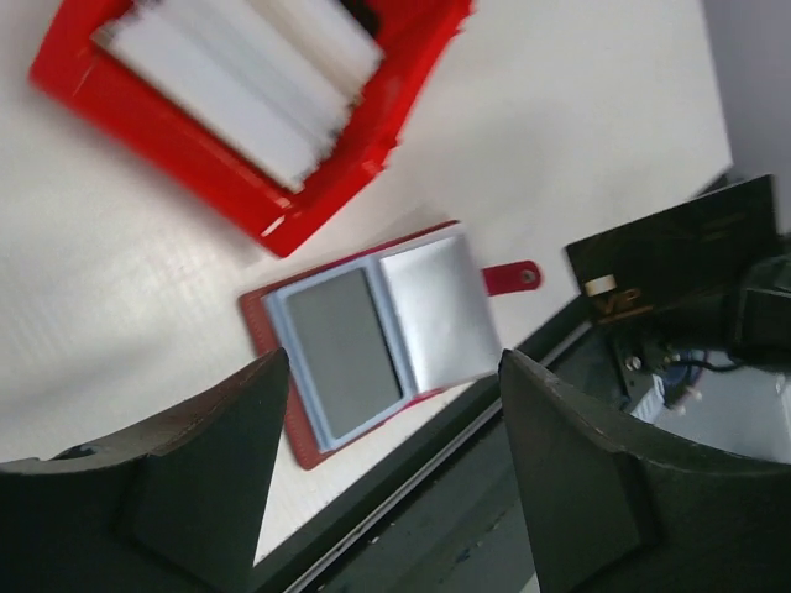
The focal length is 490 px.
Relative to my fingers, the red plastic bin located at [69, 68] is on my left.
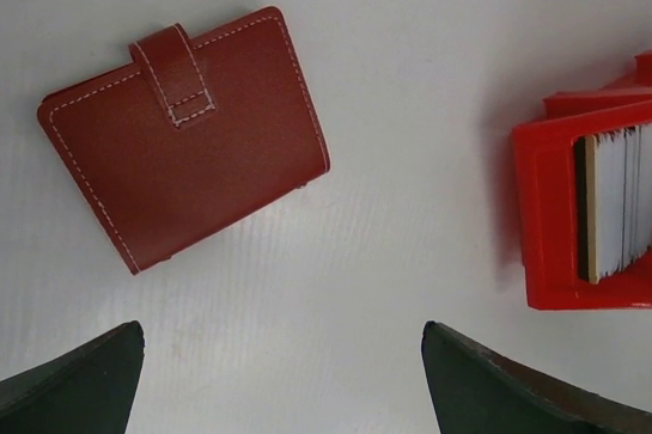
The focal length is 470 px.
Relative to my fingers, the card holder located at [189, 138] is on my left.
